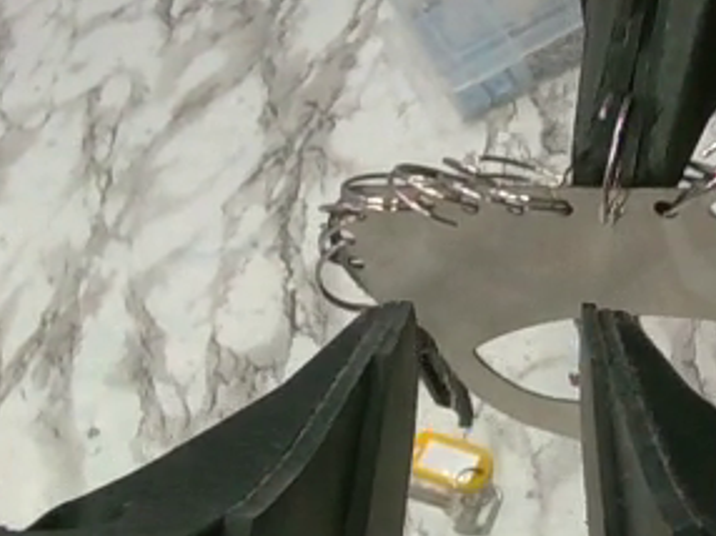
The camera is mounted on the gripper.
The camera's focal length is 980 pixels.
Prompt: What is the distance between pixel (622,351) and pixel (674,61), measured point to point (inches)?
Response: About 2.7 in.

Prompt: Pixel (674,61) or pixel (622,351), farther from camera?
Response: Pixel (674,61).

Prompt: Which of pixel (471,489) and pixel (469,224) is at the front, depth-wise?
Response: Pixel (469,224).

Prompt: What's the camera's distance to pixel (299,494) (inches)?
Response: About 3.4 in.

